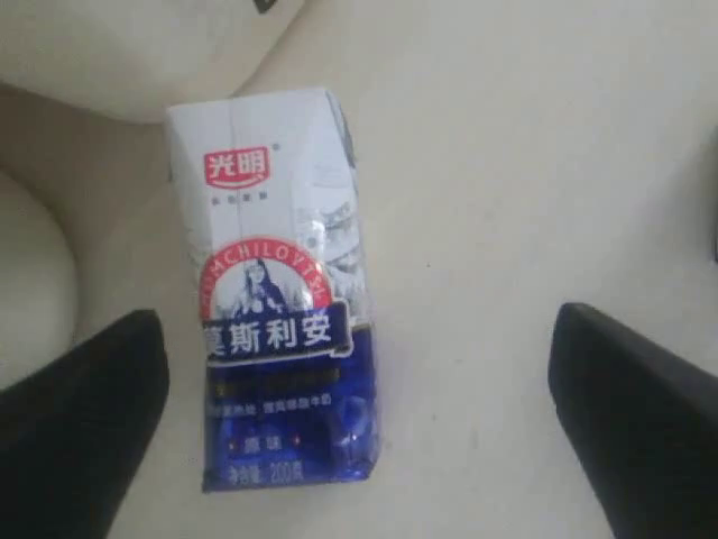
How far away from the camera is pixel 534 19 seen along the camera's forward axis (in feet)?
0.617

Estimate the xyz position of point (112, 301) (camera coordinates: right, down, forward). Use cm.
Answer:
(-9.0, 2.1, 20.4)

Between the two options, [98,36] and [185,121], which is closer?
[98,36]

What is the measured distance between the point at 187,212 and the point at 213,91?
0.047m

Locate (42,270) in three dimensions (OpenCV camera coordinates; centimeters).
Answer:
(-9.5, 0.8, 16.9)

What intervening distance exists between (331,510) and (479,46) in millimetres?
165

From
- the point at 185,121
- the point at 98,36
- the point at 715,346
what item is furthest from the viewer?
the point at 715,346

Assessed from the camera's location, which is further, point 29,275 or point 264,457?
point 29,275

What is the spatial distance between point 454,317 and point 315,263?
0.208 ft

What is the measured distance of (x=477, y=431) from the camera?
0.594ft

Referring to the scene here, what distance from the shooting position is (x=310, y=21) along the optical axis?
0.199 m

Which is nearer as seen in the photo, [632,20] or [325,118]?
[325,118]

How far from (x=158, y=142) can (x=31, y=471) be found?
0.156 meters

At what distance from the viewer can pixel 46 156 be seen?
0.211 metres

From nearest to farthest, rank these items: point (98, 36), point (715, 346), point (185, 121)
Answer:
1. point (98, 36)
2. point (185, 121)
3. point (715, 346)

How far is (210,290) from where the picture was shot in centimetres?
14.0

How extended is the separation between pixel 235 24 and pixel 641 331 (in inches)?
5.99

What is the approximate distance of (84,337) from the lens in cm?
20.4

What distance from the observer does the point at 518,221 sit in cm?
18.4

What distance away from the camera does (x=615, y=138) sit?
0.595 feet

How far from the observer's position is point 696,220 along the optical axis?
0.176 metres

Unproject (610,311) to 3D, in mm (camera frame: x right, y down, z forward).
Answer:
(81, 21, 178)

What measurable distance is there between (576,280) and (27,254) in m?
0.170
